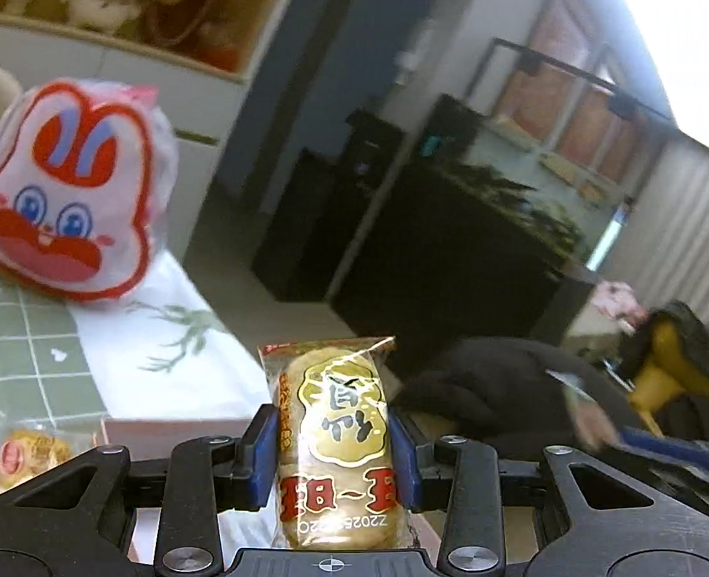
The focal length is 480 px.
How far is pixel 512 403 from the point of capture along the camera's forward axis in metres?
0.61

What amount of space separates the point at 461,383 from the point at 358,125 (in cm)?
188.2

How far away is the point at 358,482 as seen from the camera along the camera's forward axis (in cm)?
12.0

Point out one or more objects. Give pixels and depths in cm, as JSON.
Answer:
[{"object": "gold rice cracker packet", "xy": [335, 443], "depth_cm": 12.5}]

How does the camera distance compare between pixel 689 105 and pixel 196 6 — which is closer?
pixel 196 6

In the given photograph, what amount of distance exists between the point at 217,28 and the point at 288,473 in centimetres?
148.3

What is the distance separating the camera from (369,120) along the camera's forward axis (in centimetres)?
224.4

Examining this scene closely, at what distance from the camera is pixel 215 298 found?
209.8 centimetres

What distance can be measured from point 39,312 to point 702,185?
15.008 feet

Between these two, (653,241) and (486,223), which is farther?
(653,241)

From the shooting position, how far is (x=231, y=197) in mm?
3245

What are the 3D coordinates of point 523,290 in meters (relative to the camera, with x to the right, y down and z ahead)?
(0.663, 0.005, 1.819)

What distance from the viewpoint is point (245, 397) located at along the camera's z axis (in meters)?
0.43

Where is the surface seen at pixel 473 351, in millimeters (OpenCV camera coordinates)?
(170, 89, 675)

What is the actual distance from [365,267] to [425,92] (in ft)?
2.99

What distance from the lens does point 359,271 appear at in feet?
8.02

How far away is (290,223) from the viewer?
235.4cm

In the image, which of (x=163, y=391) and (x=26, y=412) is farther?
(x=163, y=391)
